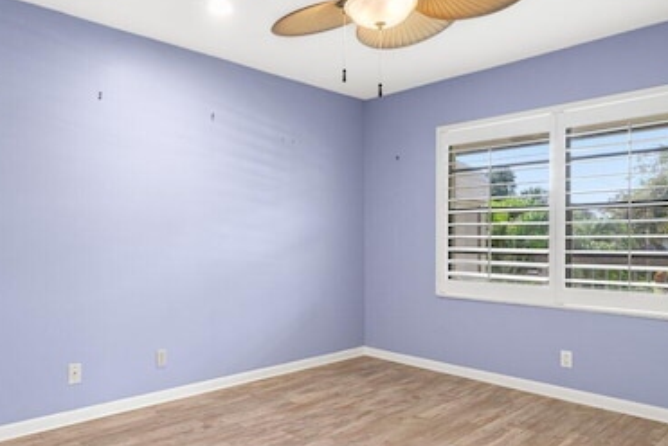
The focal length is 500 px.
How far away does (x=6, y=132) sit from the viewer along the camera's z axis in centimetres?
285

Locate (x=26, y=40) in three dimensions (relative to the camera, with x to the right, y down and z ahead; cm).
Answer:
(-191, -113, 295)

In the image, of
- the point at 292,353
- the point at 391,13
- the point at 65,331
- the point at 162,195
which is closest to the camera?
the point at 391,13

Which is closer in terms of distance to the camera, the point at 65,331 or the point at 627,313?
the point at 65,331

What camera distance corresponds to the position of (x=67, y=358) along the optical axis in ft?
10.0

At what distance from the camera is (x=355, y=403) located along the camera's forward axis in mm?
3715

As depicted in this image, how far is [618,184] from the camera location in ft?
12.5

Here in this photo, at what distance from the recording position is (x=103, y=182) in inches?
129

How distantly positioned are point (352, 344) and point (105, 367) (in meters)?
2.62

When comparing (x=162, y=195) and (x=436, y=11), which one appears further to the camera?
(x=162, y=195)

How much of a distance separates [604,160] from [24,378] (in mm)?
4196

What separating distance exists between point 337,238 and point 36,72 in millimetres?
3033

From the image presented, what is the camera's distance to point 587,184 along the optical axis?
3942 millimetres

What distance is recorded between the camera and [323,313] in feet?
16.1

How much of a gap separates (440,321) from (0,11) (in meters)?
4.12

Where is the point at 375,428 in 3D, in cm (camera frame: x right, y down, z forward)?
(25, 133, 323)

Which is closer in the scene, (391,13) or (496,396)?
(391,13)

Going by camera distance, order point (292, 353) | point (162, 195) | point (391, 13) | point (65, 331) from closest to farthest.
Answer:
point (391, 13) → point (65, 331) → point (162, 195) → point (292, 353)

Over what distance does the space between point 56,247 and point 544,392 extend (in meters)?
3.74

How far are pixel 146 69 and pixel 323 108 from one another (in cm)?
189

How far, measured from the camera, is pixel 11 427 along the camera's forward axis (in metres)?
2.78

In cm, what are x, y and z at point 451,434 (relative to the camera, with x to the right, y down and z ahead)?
(71, 133, 320)

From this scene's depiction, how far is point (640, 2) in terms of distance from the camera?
3335 millimetres
